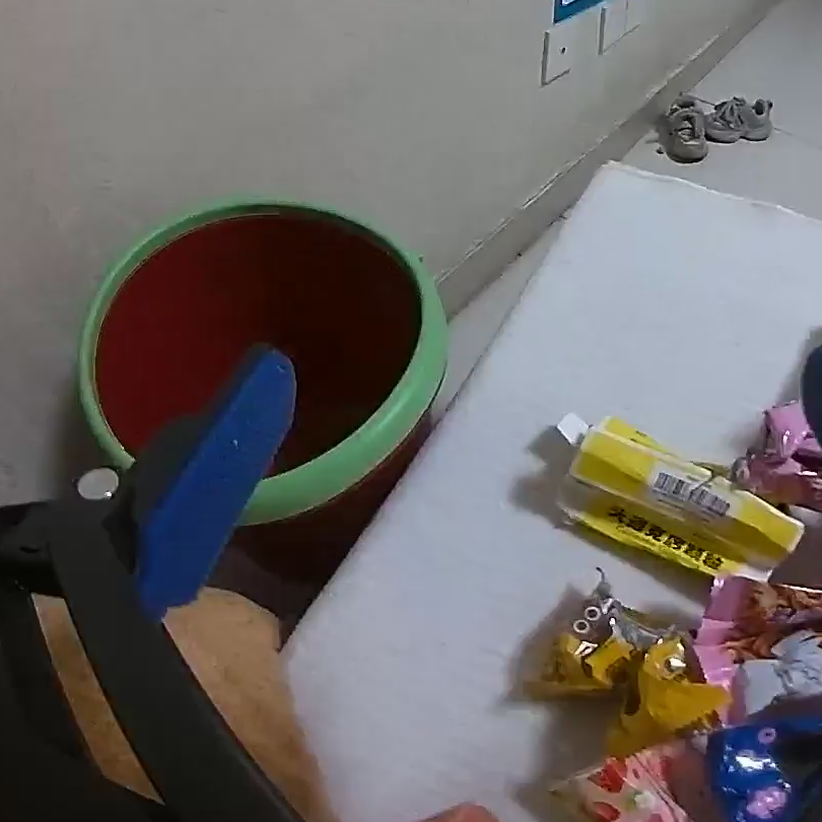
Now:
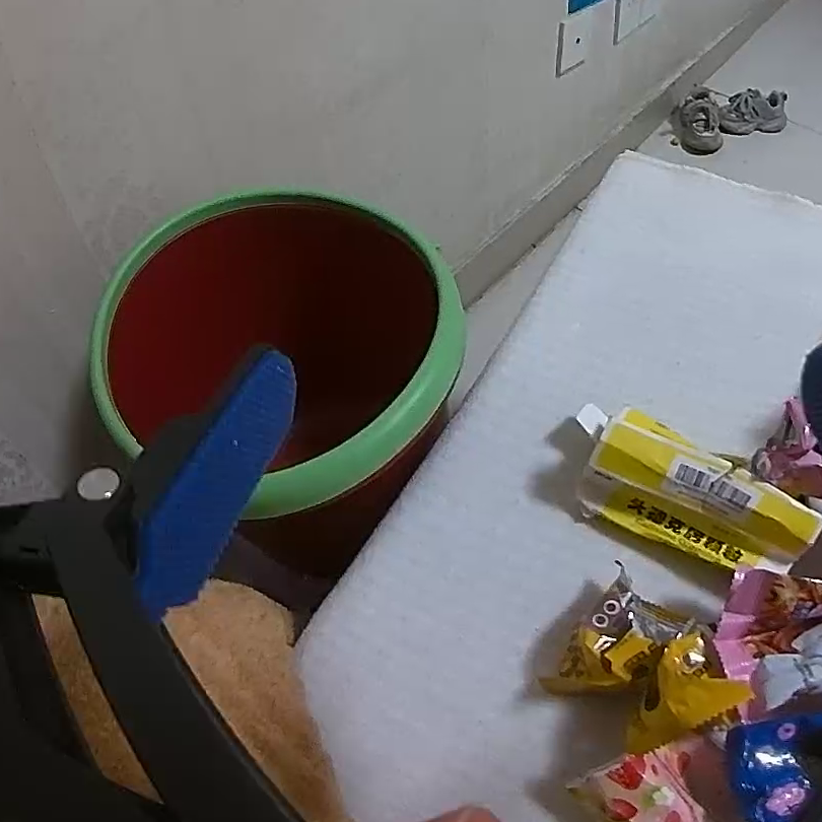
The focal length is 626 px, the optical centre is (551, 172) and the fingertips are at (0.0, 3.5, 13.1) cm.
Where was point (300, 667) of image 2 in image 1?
[286, 671]
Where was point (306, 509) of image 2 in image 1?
[292, 517]
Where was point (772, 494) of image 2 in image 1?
[751, 502]
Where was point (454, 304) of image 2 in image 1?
[437, 314]
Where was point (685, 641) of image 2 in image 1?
[665, 647]
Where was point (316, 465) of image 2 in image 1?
[302, 472]
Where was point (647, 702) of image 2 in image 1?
[628, 706]
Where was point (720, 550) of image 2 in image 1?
[700, 557]
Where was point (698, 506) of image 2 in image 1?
[678, 514]
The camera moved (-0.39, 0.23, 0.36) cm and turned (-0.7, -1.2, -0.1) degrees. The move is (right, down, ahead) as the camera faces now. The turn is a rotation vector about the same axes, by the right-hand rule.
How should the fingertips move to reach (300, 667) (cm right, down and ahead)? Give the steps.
Same point in image 1: (286, 671)
Lens distortion: too large to triangulate
Depth by eye ≈ 20.2 cm
Right of the camera ≈ -11.5 cm
Down from the camera ≈ 22.7 cm
Offset = (right, down, depth) - fingertips = (-11.5, 22.7, 20.2) - (0.0, 3.5, 13.1) = (-11.5, 19.2, 7.1) cm
Between the fingers? no
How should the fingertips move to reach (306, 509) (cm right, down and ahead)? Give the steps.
Same point in image 1: (292, 517)
Lens distortion: too large to triangulate
Depth by eye ≈ 25.8 cm
Right of the camera ≈ -12.0 cm
Down from the camera ≈ 16.6 cm
Offset = (right, down, depth) - fingertips = (-12.0, 16.6, 25.8) - (0.0, 3.5, 13.1) = (-12.0, 13.1, 12.7) cm
Between the fingers? no
